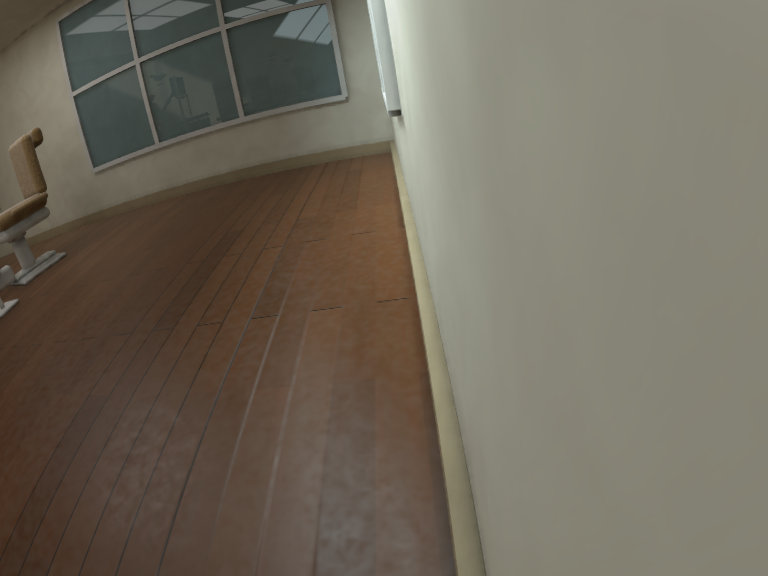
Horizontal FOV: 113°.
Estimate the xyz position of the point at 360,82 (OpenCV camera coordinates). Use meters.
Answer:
(-0.253, -2.214, 3.803)

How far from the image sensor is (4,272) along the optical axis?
2694mm

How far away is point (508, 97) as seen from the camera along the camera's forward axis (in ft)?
0.675

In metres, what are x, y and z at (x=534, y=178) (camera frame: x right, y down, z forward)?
(0.081, -0.059, 0.194)

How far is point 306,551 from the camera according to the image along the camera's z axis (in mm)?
746

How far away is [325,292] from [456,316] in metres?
1.137

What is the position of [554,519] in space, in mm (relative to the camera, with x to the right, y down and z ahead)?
(111, 150, 206)

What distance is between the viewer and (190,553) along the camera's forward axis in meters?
0.738

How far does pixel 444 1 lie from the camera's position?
0.302m

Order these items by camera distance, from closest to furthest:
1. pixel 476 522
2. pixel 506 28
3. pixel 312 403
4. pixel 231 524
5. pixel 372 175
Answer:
pixel 506 28, pixel 476 522, pixel 231 524, pixel 312 403, pixel 372 175

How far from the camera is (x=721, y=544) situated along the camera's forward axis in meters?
0.060

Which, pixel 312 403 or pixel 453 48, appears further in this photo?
pixel 312 403

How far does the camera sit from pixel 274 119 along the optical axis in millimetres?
3980

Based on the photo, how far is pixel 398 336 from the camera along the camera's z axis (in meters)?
1.395

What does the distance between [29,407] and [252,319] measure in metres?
1.255

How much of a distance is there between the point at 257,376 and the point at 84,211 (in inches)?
202.59

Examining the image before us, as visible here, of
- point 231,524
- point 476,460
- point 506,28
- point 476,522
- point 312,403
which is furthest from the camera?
point 312,403

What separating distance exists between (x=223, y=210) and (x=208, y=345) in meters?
2.119

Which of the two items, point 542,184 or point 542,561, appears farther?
point 542,561

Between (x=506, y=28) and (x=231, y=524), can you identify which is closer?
(x=506, y=28)

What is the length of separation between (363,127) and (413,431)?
3.753 metres

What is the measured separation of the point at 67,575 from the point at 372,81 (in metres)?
4.462

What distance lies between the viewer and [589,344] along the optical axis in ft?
0.504
